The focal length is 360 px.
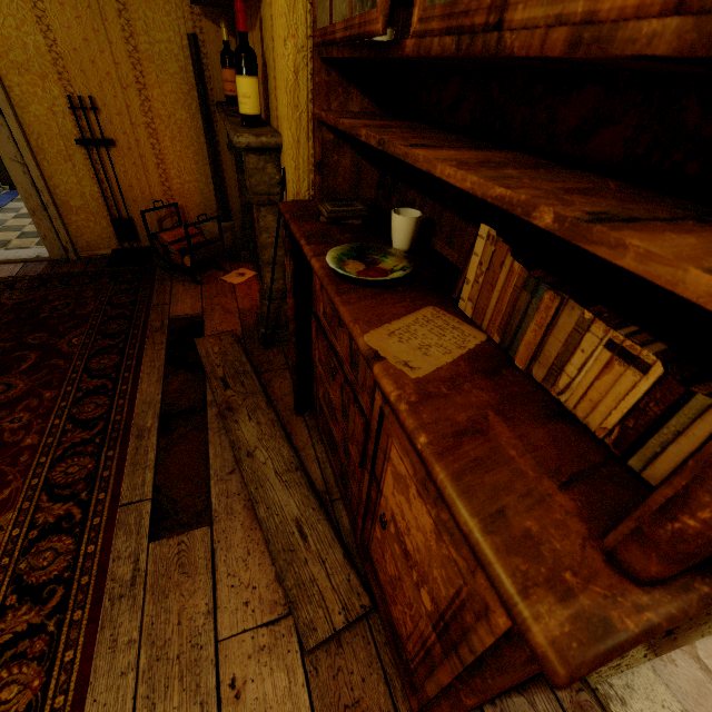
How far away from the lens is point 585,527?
0.56m

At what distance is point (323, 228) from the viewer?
1522 millimetres

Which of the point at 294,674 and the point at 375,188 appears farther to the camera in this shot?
the point at 375,188

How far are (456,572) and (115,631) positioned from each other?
1.21 m

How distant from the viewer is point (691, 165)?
2.15ft

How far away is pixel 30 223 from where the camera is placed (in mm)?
3795

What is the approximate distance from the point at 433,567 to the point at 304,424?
3.98ft

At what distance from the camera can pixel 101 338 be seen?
234 centimetres

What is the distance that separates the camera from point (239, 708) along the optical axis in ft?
3.45

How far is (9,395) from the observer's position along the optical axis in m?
1.91

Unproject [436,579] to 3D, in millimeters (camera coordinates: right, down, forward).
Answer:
(175, 485, 774)

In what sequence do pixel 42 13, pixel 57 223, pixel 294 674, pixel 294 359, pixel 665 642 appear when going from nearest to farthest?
pixel 665 642 → pixel 294 674 → pixel 294 359 → pixel 42 13 → pixel 57 223

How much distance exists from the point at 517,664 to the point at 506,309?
0.69m

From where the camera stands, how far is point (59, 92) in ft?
8.44

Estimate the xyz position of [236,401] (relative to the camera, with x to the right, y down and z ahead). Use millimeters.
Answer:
(-653, 246, 1944)

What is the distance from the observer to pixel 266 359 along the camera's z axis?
90.5 inches

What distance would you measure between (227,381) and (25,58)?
2664 mm

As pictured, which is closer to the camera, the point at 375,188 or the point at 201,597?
the point at 201,597

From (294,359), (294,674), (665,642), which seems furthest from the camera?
(294,359)

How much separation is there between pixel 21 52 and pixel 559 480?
12.7ft

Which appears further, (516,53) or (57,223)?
(57,223)

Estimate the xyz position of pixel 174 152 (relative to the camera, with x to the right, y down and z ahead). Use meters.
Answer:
(-1.54, -1.72, 3.01)

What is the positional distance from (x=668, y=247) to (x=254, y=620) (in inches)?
58.8
